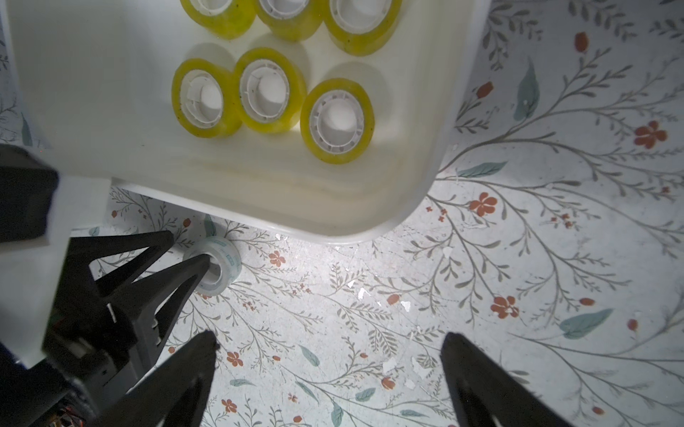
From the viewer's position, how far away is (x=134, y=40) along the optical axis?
0.605 feet

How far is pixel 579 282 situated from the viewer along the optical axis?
0.537 feet

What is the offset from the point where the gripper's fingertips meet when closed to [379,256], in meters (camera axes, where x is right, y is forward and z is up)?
(0.037, 0.094, 0.016)

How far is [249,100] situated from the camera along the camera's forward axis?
16.6 centimetres

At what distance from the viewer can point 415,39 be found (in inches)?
5.87

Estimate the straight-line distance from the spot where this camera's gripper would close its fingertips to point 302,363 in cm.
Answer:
16.5

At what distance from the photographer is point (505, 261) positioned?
171mm

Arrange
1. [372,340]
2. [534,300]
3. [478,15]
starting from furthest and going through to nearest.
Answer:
[372,340]
[534,300]
[478,15]

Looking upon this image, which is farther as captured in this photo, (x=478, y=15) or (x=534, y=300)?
(x=534, y=300)

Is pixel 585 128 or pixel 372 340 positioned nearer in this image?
pixel 585 128

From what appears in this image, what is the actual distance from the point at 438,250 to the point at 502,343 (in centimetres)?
8.7

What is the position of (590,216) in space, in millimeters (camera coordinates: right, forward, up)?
(166, 153, -4)

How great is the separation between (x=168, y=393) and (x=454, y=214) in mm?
174

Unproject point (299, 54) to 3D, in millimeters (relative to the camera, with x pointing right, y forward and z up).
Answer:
(-23, 163, 98)

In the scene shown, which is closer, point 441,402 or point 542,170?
point 542,170

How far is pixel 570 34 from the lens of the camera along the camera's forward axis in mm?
134

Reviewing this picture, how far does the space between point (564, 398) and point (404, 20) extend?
283 millimetres

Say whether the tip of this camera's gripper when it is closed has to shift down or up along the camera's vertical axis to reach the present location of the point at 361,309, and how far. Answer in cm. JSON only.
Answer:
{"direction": "down", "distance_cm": 2.8}

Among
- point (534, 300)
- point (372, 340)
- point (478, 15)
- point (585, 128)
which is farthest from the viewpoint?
point (372, 340)

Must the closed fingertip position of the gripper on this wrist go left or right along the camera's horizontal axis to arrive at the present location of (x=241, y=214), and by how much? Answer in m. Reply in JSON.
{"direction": "left", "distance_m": 0.050}

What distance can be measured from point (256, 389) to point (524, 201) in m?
0.292

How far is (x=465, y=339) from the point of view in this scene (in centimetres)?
8.5

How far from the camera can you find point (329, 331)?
21.6 cm

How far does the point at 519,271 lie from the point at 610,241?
53 mm

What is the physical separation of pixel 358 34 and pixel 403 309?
0.185m

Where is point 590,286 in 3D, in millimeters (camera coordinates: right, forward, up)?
(176, 163, -49)

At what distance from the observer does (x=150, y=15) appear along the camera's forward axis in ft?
0.579
